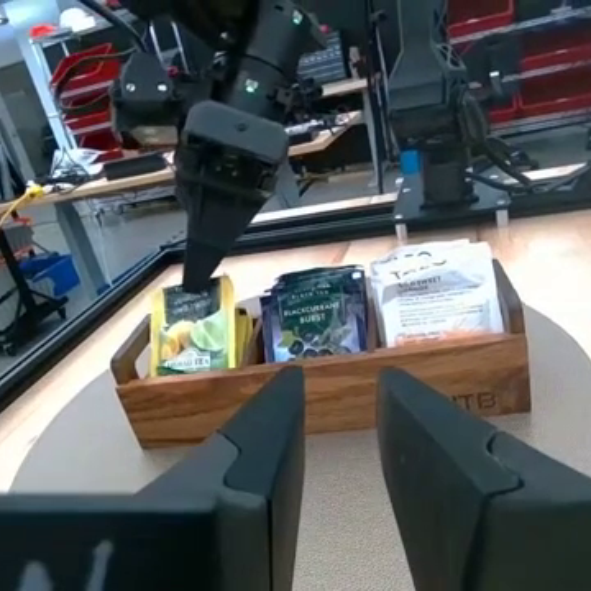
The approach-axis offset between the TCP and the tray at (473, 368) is 16.0 centimeters.
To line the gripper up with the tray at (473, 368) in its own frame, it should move 8.6 centimeters right and 7.7 centimeters down.
